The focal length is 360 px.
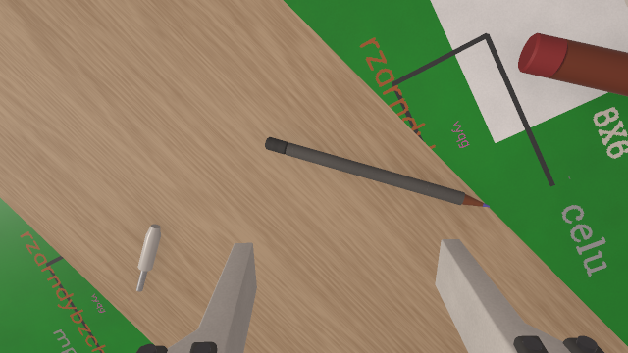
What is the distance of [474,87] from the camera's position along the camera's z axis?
0.19 meters

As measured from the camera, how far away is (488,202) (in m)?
0.20

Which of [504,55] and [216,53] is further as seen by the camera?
[216,53]

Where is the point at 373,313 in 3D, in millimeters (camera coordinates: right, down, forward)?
(36, 83, 222)

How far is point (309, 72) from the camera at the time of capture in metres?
0.20

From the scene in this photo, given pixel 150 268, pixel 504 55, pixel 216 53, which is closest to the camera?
pixel 504 55

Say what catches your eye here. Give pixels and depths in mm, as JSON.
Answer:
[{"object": "plug", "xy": [148, 253], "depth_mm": 228}, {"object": "pen", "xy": [372, 173], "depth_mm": 197}]

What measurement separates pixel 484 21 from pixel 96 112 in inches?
8.91

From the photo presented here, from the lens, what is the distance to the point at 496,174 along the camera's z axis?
0.20m

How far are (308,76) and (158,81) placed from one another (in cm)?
9.0

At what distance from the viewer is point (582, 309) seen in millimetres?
201

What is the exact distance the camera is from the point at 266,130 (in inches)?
8.25

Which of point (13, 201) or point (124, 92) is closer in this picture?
point (124, 92)

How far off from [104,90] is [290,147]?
12.1 cm

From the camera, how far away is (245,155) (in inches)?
8.44

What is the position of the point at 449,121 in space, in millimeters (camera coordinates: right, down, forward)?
(72, -29, 193)

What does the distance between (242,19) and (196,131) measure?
0.07 m

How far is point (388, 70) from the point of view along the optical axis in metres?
0.19
